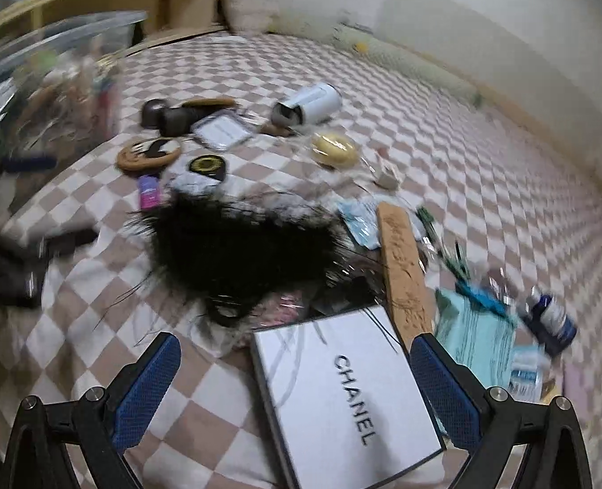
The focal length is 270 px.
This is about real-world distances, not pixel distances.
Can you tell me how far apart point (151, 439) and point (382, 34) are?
1.34 metres

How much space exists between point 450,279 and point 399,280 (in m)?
0.08

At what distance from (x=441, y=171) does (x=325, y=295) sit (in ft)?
1.17

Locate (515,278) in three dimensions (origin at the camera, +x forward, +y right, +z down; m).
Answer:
(0.298, 0.303, 0.043)

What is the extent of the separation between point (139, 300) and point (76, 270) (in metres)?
0.08

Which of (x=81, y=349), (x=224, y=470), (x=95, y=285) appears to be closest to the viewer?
(x=224, y=470)

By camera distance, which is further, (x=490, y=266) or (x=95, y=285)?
(x=490, y=266)

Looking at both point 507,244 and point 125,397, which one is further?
point 507,244

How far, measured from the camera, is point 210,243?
0.621ft

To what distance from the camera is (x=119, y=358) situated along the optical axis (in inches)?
6.25

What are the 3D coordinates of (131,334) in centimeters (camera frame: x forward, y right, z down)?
(17.3, -13.0, 6.8)

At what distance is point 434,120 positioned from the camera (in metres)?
0.59

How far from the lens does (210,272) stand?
0.19 metres

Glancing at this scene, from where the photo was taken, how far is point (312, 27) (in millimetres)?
857

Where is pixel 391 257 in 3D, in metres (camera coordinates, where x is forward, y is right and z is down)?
(0.251, 0.086, 0.012)

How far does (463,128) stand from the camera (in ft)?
2.03

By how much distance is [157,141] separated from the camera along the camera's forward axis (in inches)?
13.18

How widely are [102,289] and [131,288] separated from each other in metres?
0.03

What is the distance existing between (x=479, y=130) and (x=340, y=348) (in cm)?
82.9

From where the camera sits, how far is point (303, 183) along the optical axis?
12.66 inches

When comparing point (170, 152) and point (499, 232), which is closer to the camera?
point (170, 152)

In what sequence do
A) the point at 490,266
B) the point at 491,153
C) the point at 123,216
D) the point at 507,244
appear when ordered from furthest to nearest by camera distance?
the point at 491,153
the point at 507,244
the point at 490,266
the point at 123,216

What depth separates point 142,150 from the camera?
12.25 inches
